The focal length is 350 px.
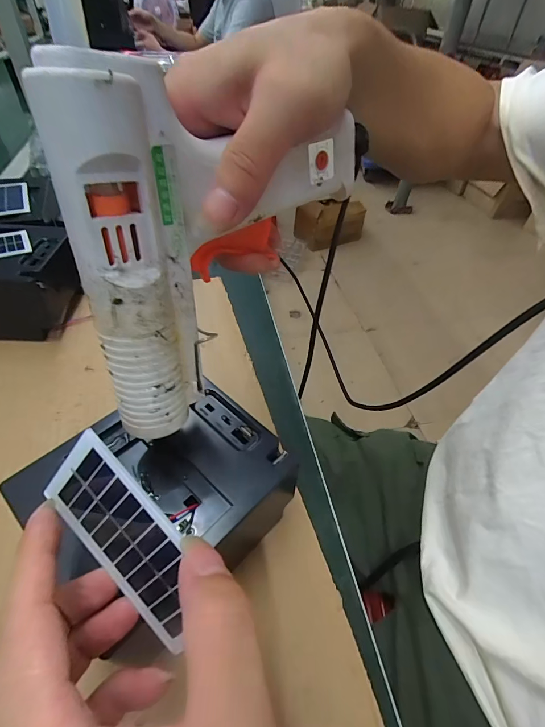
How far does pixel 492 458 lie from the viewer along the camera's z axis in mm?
331

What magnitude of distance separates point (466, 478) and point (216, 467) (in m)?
0.277

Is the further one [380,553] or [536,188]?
[380,553]

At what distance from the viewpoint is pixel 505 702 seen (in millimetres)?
310

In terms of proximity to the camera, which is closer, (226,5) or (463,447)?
(463,447)

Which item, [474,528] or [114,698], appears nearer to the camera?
[114,698]

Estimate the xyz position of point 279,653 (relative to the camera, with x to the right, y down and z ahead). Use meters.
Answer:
(0.004, 0.180, 0.220)

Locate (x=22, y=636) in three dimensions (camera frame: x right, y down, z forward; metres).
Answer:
(-0.076, 0.083, 0.107)

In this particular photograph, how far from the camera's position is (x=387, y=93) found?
232mm

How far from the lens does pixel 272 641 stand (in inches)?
8.83

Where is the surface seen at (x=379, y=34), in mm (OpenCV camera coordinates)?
(60, -183, 197)

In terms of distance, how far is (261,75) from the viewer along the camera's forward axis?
0.476ft

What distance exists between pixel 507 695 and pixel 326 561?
0.752ft

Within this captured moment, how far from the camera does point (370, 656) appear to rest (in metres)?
0.223

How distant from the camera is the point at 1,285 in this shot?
34.0 cm

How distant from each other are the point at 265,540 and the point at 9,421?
250 mm

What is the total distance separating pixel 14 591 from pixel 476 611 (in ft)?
1.236

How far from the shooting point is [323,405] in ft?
4.237

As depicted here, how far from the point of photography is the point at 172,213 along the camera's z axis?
0.159 m

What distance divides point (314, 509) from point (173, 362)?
0.567 feet

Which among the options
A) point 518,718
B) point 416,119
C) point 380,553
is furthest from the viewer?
point 380,553

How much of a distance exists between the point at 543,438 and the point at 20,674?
0.360 m

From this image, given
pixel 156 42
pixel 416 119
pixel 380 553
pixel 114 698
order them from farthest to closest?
pixel 156 42, pixel 380 553, pixel 416 119, pixel 114 698
